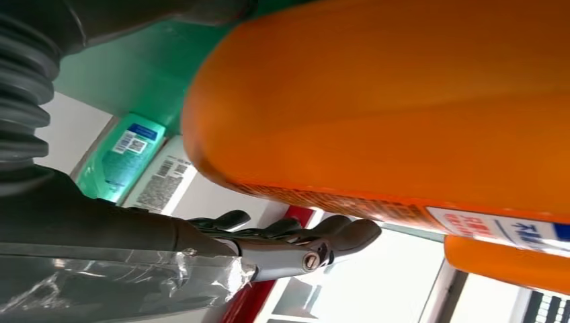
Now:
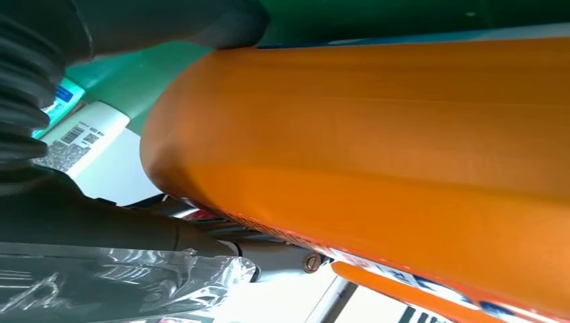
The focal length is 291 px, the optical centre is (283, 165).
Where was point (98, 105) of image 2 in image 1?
[178, 138]
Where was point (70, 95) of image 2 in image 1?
[155, 133]
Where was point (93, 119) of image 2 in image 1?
[178, 151]
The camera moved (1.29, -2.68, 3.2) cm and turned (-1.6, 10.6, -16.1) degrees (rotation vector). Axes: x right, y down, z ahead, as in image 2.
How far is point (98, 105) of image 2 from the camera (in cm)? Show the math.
In image 1: (178, 138)
Lens distortion: small
Corrected for the turn = (178, 138) rotated by (1.6, -10.6, 16.1) degrees = (127, 88)
Parallax in x = 127 − 98 = 29 px
Pixels from centre = 127 − 283 = -156 px
Depth = (focal length × move right − pixels from centre × move ahead) / parallax = (291 × 1.29 − (-156) × 3.2) / 29 = (375.39 − (-499.2)) / 29 = 874.59 / 29 = 30.2 cm
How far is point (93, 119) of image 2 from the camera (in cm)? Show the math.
In image 1: (178, 151)
Lens distortion: small
Corrected for the turn = (178, 151) rotated by (1.6, -10.6, 16.1) degrees = (123, 102)
Parallax in x = 123 − 93 = 30 px
Pixels from centre = 123 − 283 = -160 px
Depth = (focal length × move right − pixels from centre × move ahead) / parallax = (291 × 1.29 − (-160) × 3.2) / 30 = (375.39 − (-512)) / 30 = 887.39 / 30 = 29.6 cm
